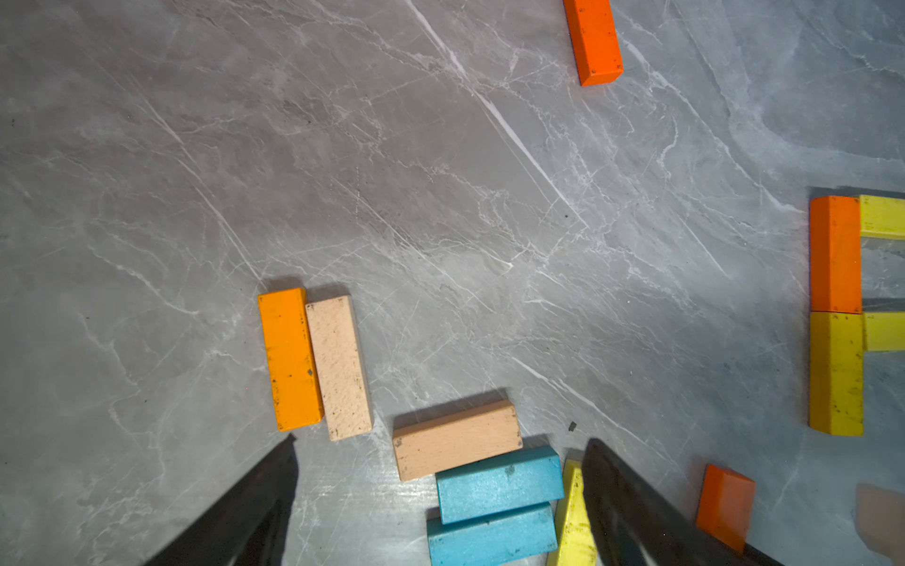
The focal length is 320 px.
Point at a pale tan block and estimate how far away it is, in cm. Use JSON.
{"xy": [331, 317], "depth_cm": 21.6}
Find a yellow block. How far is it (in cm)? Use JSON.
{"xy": [573, 537], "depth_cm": 22.5}
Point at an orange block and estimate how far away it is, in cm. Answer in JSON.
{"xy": [727, 496], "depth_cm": 23.8}
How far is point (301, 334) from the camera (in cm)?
21.4
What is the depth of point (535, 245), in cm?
24.8
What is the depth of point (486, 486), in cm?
22.0
